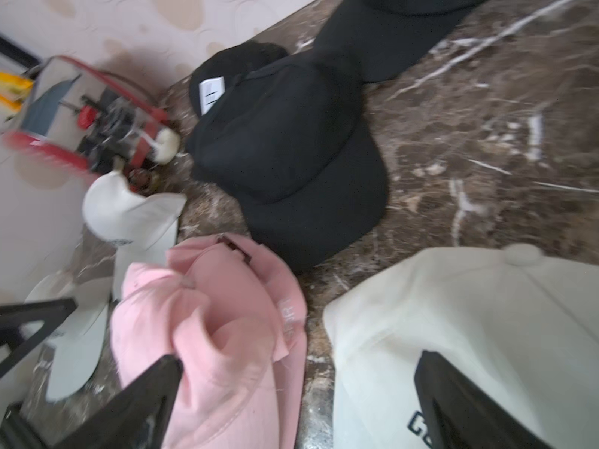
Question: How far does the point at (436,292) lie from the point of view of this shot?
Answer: 169 mm

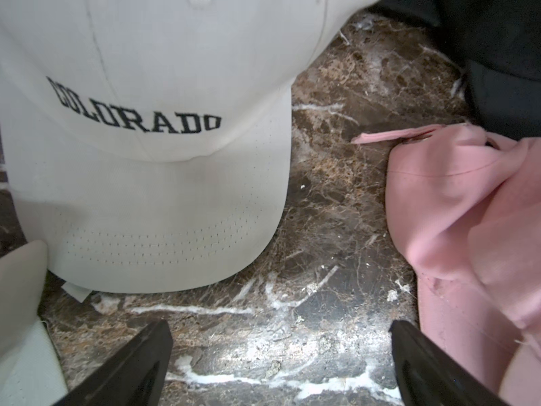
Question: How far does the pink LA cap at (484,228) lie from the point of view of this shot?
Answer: 118 mm

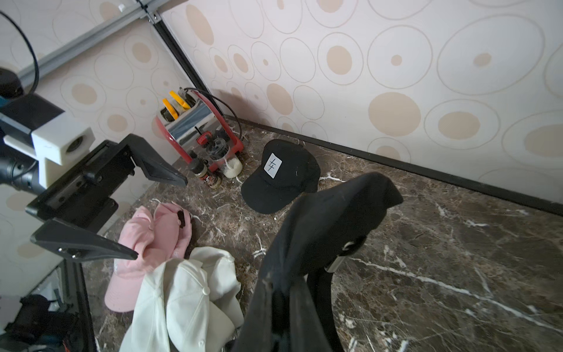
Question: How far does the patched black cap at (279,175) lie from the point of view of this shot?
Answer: 503 mm

